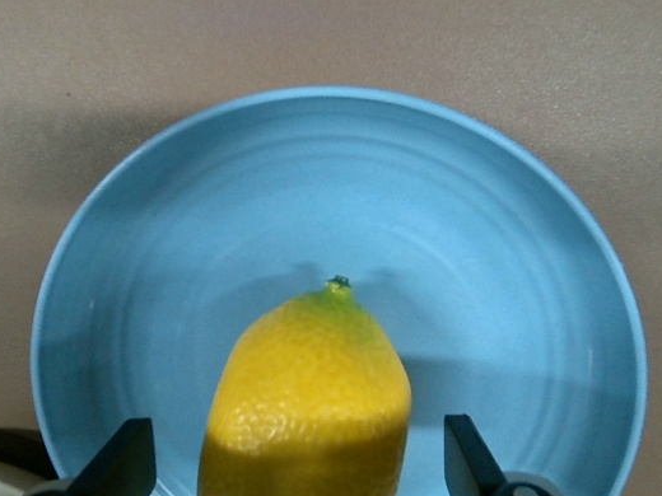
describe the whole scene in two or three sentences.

a yellow lemon with a greenish tip and a small stem sits over a round blue plate on a plain brownish-tan surface. two dark gripper fingers reach in from the bottom on either side of the lemon. shadows fall across the plate and the lower part of the lemon.

Which of the two, the spot at (345, 33) or the lemon at (304, 427), is further from the camera? Tell me briefly.

My answer is the spot at (345, 33).

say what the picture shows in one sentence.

a close view of a yellow lemon over a blue plate, with two dark gripper fingers open on either side of it.

Which is the more faraway one, the spot at (306, 305) or the spot at (413, 355)? Tell me briefly.

The spot at (413, 355).

Need the closer of the spot at (205, 447) and the spot at (574, 48) to the camera. Tell me briefly.

the spot at (205, 447)

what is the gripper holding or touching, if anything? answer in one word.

nothing

What's the depth to the spot at (105, 360) in millimeters? Tell me briefly.

It's 176 mm away.

